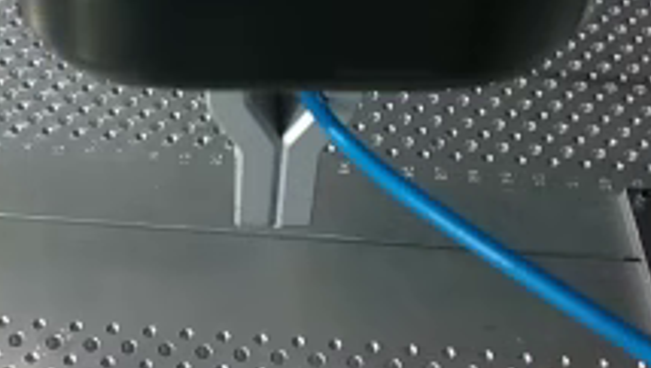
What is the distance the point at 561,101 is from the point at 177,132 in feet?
0.842

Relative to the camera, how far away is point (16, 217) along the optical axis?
0.525m

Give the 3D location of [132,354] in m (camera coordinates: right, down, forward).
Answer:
(-0.102, 0.090, 0.482)

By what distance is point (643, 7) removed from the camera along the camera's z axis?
2.339 feet

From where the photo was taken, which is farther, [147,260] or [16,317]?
[147,260]

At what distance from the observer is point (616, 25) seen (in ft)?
2.284

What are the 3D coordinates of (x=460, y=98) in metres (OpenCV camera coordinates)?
(0.089, -0.057, 0.631)

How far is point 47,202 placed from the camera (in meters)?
0.536

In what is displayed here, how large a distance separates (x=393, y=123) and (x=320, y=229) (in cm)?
10.2

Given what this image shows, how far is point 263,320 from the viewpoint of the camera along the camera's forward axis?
504mm

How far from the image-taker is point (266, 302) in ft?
1.680

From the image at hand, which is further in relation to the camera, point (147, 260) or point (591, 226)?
point (591, 226)

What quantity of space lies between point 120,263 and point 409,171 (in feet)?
0.622

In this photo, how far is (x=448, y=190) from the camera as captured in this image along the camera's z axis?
0.580m

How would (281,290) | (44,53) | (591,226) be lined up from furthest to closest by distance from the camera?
1. (44,53)
2. (591,226)
3. (281,290)

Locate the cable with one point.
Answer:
(494, 256)

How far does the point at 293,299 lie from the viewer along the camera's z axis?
51.5cm

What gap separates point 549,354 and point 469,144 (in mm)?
150
